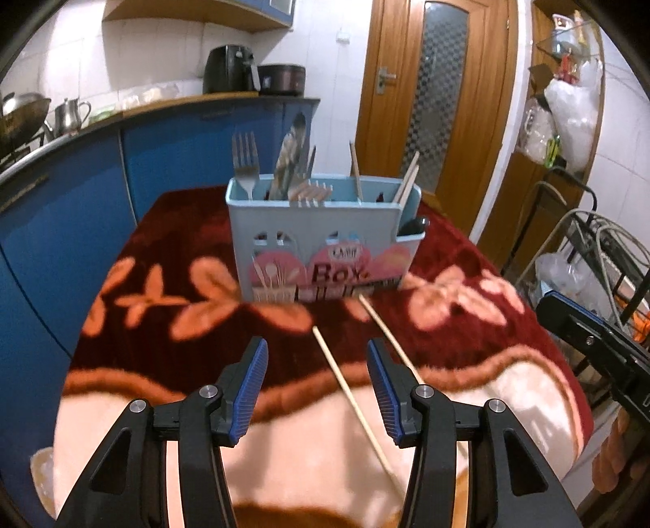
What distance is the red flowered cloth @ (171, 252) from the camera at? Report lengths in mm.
292
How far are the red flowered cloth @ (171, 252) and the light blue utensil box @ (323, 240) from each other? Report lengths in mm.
218
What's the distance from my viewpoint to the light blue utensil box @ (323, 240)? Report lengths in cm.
20.8
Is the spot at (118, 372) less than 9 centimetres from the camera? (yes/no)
No.
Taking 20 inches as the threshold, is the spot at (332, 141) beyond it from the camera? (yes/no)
Yes.
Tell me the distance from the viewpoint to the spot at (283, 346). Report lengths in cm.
20.7
